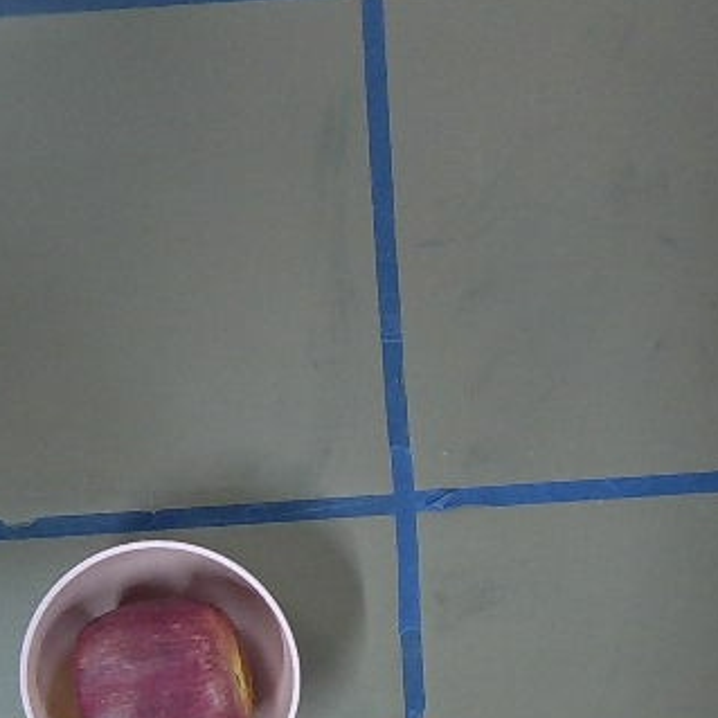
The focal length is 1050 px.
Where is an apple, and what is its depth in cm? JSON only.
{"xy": [163, 680], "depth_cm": 44.0}
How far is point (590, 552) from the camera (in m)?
0.50
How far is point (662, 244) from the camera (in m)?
0.48
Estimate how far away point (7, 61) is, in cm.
47.3
